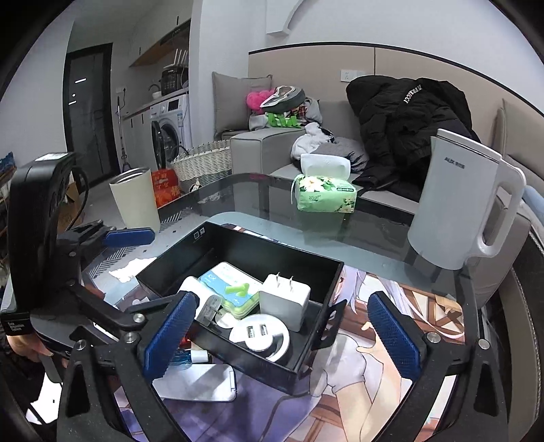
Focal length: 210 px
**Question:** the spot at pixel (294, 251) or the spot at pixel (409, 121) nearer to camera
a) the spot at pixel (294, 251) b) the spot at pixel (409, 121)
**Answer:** a

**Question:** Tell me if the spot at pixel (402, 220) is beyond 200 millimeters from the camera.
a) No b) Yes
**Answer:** b

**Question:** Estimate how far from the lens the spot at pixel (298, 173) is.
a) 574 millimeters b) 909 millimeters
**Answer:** b

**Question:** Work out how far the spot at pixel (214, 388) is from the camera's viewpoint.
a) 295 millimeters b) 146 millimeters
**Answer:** b

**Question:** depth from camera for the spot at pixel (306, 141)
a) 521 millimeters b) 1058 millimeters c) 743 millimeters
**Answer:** b

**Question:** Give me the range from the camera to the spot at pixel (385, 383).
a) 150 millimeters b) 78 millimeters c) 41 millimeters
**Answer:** a

